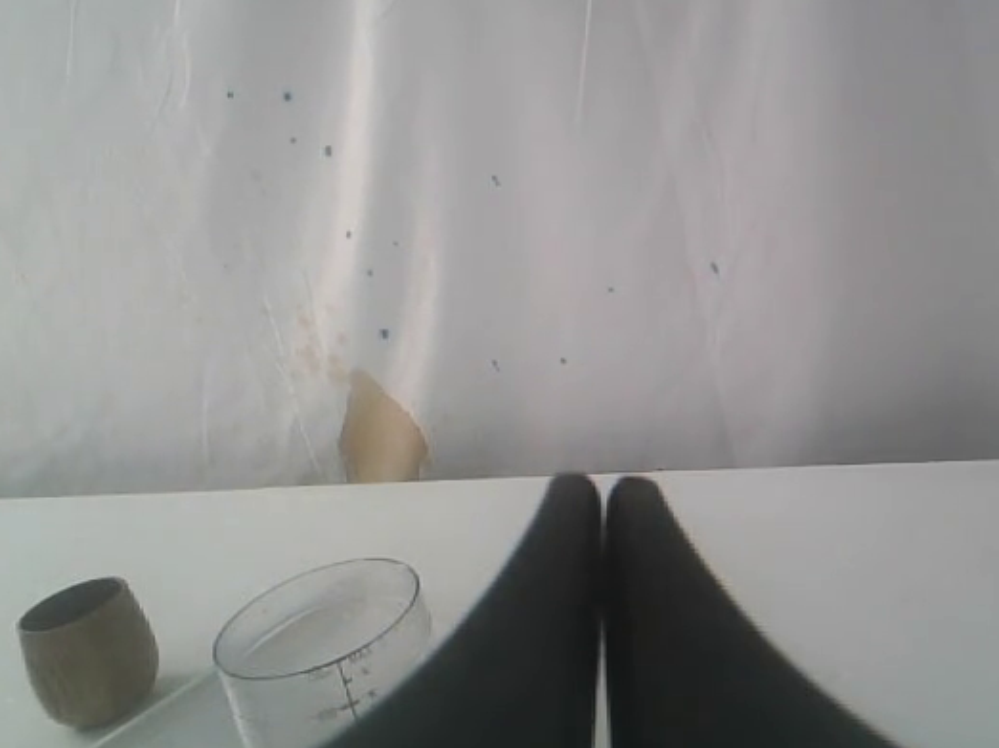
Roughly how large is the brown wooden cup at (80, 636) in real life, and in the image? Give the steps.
Actual span ≈ 9.3 cm
Endpoints: (59, 593), (121, 716)
Span in pixels = √((121 - 59)² + (716 - 593)²) = 138 px
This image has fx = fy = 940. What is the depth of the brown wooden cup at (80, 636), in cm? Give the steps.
Distance from the camera = focal length · actual span / span in pixels = 940 · 9.3 / 138 = 63.3 cm
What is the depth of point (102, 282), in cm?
100.6
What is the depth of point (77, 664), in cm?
59.4
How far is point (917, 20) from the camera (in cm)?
73.6
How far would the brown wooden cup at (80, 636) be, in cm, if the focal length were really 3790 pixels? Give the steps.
Distance from the camera = focal length · actual span / span in pixels = 3790 · 9.3 / 138 = 255.4 cm
